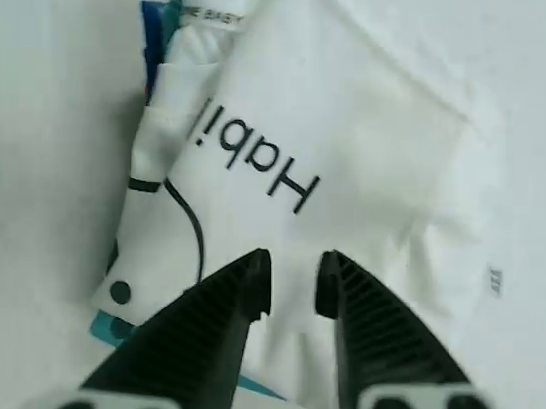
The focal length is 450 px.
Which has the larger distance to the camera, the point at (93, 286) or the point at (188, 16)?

The point at (93, 286).

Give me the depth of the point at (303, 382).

208 mm.

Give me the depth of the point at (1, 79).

249 mm.

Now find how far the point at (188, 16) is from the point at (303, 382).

173 mm.

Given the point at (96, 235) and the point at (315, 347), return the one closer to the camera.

The point at (315, 347).

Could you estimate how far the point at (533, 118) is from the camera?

312 mm.

